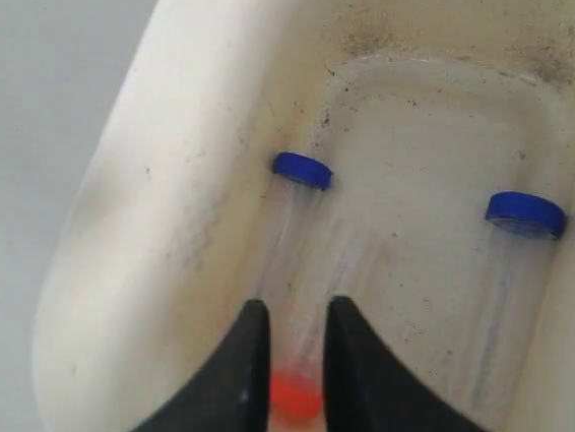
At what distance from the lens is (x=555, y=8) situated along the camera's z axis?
22.0 centimetres

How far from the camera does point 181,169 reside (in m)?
0.219

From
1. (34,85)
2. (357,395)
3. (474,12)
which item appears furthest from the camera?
(34,85)

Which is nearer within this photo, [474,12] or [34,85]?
[474,12]

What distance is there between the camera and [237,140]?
248 millimetres

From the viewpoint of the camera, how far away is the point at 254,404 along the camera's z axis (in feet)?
0.261

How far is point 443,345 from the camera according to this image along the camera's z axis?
0.861 feet

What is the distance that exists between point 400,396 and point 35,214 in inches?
14.11

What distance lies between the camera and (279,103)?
0.897ft

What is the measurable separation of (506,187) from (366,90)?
0.334 ft

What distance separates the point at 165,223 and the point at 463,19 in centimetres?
18.1

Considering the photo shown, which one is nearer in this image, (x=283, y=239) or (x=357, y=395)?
(x=357, y=395)

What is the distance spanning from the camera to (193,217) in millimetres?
235

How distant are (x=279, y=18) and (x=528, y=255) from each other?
174 mm

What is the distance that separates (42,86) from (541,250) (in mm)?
377

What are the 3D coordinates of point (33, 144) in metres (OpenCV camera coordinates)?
(-0.195, -0.055, 0.391)

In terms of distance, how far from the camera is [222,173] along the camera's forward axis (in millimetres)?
246

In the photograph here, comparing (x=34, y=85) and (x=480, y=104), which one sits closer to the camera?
(x=480, y=104)

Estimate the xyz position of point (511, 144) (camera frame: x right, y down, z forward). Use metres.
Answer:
(0.123, -0.039, 0.274)

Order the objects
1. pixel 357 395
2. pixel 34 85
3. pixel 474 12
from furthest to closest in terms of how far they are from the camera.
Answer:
pixel 34 85 > pixel 474 12 > pixel 357 395

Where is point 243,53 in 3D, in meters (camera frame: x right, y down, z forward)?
(-0.020, -0.075, 0.231)

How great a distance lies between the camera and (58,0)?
1.386 ft
